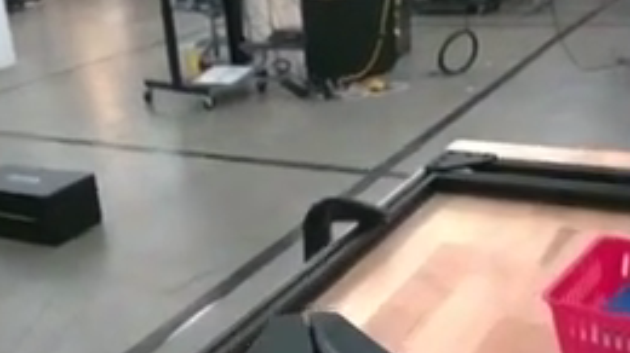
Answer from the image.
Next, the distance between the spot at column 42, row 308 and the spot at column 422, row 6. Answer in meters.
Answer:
They're about 4.046 meters apart.
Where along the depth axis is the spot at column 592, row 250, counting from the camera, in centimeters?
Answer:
Its depth is about 56.9 centimeters.
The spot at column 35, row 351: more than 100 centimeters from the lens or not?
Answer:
Yes.
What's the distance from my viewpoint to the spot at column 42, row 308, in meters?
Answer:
Around 2.437 meters.
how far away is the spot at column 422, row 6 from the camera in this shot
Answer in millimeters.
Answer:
Approximately 5757 millimeters.
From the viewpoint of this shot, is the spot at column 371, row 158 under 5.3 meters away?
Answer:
Yes.
